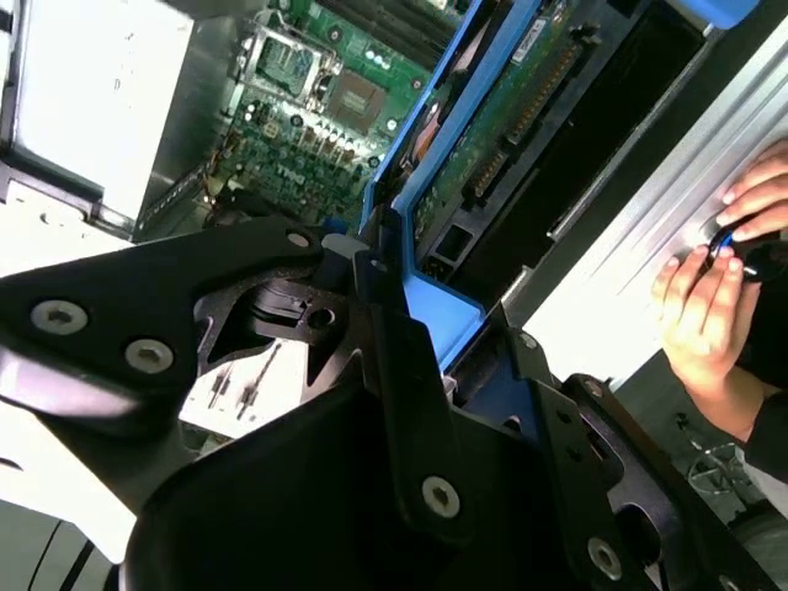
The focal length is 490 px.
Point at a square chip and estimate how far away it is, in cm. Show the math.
Location: (357, 101)
Edges: (334, 91), (380, 114)
Span in the image = √((380 − 334)² + (114 − 91)²) = 51 px
Actual span ≈ 4.2 cm
Distance = focal length × actual span ÷ span in the image = 490 × 4.2 ÷ 51 = 40.4 cm
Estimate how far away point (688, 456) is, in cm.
176.7
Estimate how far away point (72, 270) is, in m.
0.074
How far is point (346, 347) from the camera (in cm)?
10.2
